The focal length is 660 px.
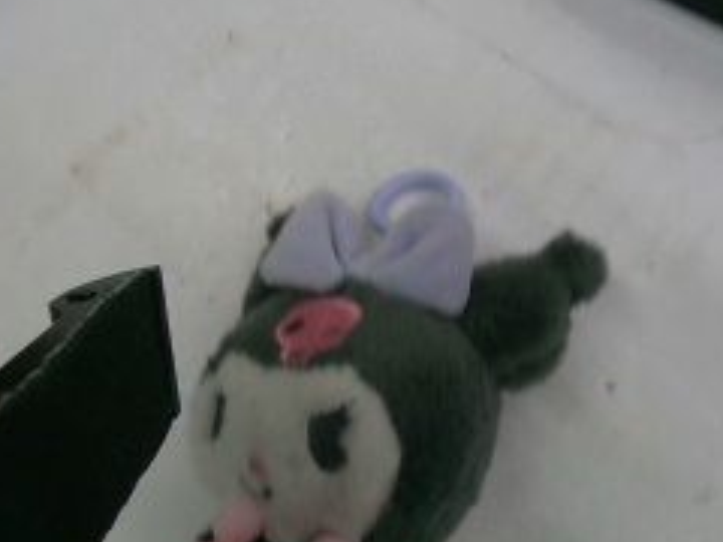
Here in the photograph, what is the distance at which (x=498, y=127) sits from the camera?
0.197m

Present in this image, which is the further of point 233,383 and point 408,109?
point 408,109

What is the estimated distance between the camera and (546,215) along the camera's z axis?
183 millimetres

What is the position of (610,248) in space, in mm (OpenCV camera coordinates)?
(68, -6, 175)

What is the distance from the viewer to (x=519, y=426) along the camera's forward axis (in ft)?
0.532

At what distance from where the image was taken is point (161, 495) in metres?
0.175

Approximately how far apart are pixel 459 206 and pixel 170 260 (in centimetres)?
8.9

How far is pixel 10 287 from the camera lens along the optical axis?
213 millimetres

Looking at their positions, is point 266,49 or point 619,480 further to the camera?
point 266,49

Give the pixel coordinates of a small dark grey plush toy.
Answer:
(356,404)

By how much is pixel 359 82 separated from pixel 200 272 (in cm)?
8.0

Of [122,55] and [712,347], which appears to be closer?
[712,347]

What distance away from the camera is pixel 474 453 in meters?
0.126

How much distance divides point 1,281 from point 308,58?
12.2cm

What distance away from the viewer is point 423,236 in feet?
0.463

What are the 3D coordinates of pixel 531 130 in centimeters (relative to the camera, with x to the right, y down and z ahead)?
(5.2, -4.2, 19.4)

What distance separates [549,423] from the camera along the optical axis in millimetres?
161

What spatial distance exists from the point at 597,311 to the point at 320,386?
0.085m
